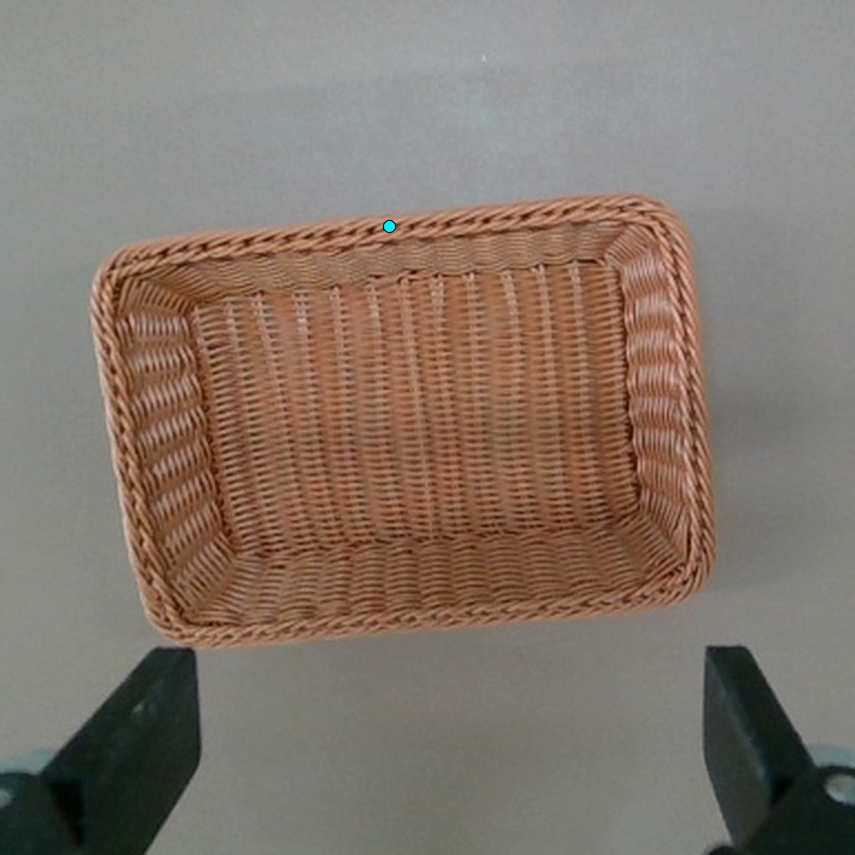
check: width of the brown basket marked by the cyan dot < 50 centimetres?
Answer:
yes
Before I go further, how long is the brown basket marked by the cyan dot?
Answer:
34.3 centimetres
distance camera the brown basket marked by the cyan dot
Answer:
48.3 centimetres
